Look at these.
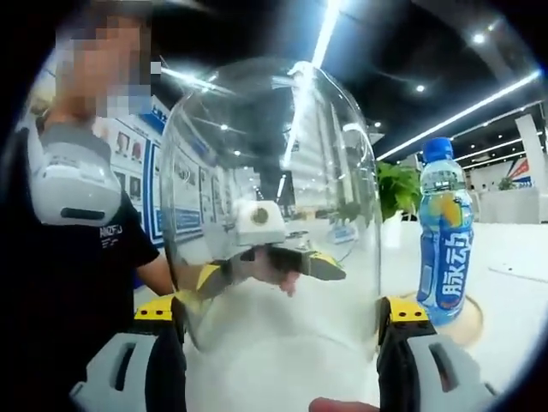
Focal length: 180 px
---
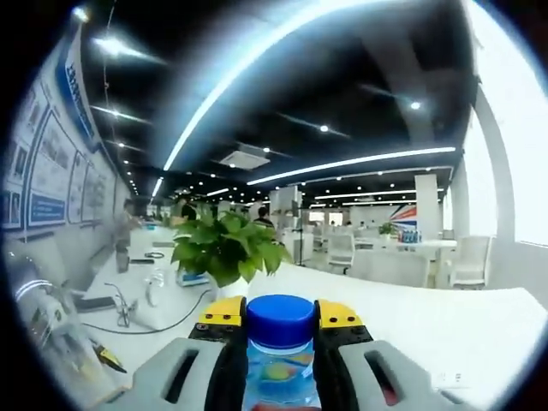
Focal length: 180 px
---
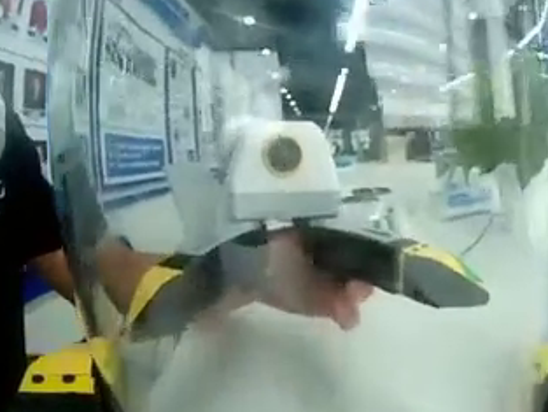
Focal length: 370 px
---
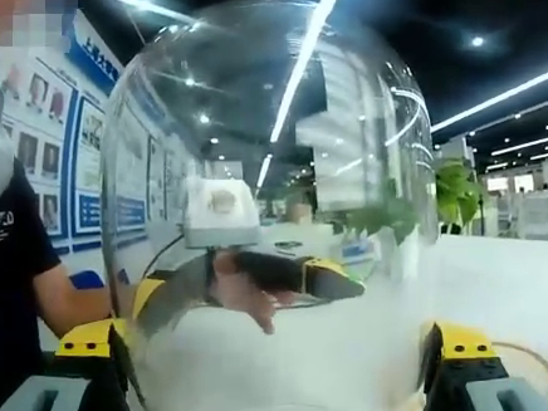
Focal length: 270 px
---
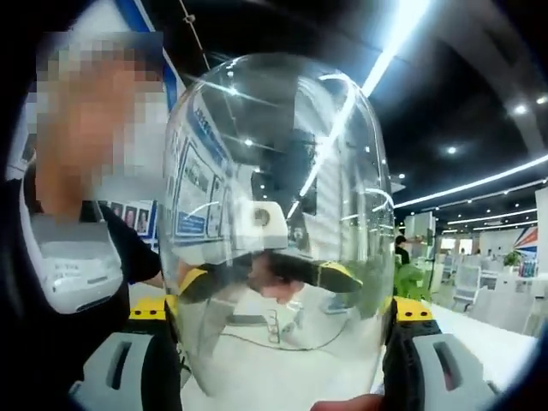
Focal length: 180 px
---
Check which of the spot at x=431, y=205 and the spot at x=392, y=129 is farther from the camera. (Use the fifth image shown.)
The spot at x=431, y=205

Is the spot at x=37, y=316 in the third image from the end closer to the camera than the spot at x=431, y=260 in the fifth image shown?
Yes

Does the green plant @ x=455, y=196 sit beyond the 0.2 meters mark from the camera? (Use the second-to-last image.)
Yes

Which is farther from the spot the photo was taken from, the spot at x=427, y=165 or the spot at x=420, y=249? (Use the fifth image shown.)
The spot at x=420, y=249

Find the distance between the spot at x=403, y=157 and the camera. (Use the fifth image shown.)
2.68 meters

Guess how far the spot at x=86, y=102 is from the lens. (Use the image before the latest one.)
1.67 meters

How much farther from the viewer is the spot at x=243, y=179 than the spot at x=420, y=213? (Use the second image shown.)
1.48 meters

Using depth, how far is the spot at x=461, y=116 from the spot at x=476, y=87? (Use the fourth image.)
0.89 meters

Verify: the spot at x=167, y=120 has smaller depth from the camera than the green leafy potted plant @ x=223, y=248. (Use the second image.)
No

